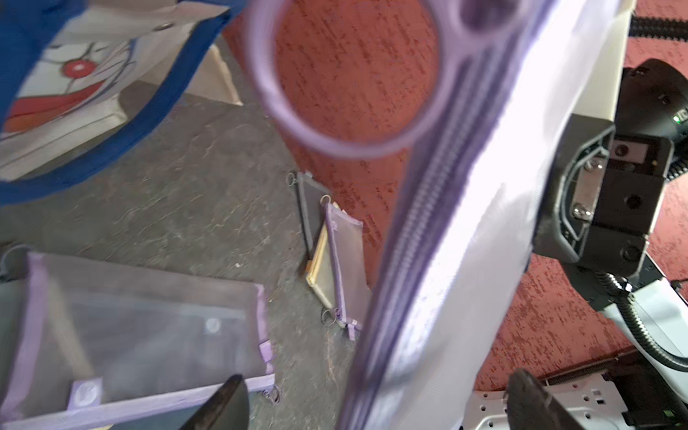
Which one is more in the foreground, the spot at x=34, y=122 or the spot at x=95, y=325? Answer: spot at x=34, y=122
For the spot at x=200, y=11 and the spot at x=106, y=302, which is farther from the camera? Answer: spot at x=106, y=302
Is the camera more than 80cm away from the spot at x=123, y=209? (yes/no) Answer: No.
What's the camera depth reading for the spot at x=233, y=98 (cm)? Number only. Answer: 57.9
Straight-line distance, the spot at x=200, y=11 to the spot at x=95, y=325 (cm)? Number only. Answer: 25.1
Looking at this photo, what's the depth of the spot at x=387, y=84 (cm)? Number only. Answer: 64.6
How far is the spot at x=387, y=84 to the spot at x=123, y=209 (cm)? Number only. Answer: 48.7
